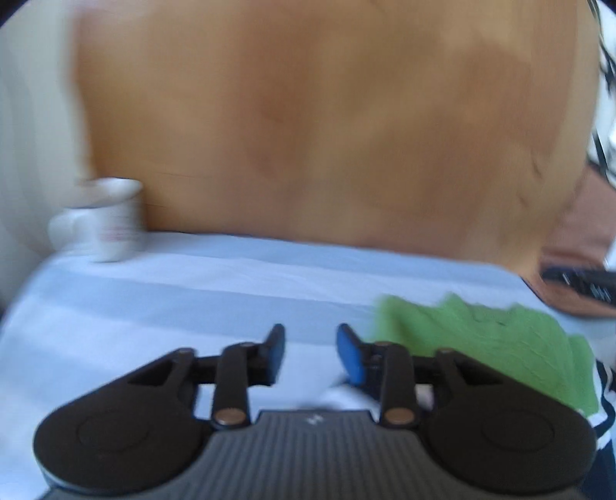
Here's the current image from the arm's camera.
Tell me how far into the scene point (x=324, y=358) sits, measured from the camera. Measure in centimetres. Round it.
26 centimetres.

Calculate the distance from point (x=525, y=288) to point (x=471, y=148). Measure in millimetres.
265 millimetres.

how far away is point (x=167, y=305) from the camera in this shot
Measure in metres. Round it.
0.27 metres.

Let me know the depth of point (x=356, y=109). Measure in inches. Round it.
11 inches.

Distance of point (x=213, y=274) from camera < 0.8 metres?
Yes.

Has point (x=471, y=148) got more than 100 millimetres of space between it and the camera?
Yes.

